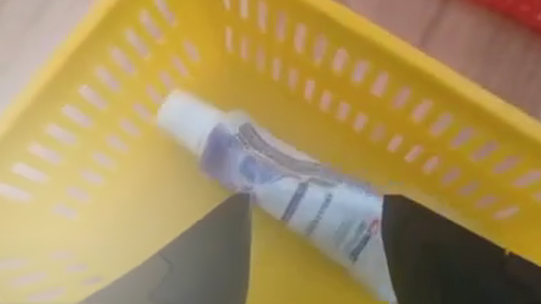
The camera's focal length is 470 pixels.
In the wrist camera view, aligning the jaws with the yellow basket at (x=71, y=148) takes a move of 7.1 centimeters left and 0.5 centimeters up.
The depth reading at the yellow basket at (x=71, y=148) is 13.9 centimeters.
